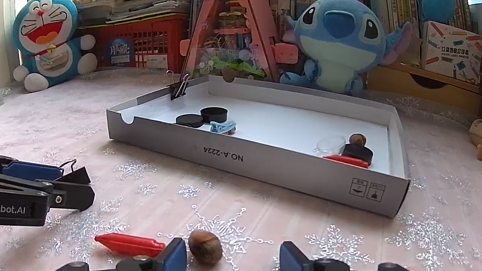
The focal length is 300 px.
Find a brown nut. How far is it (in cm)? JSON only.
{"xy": [205, 247], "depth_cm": 16.0}
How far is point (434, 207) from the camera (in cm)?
21.5
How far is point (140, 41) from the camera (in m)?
0.616
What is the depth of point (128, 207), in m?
0.210
